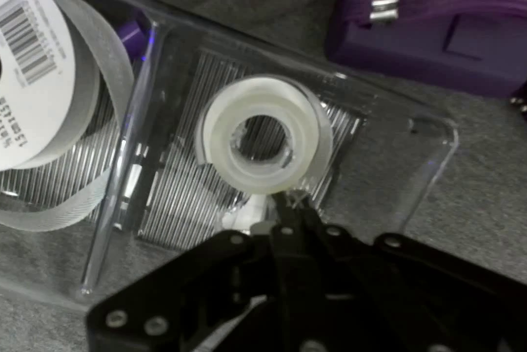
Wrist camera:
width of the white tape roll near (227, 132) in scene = 2.5 inches
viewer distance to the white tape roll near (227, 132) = 6.3 inches
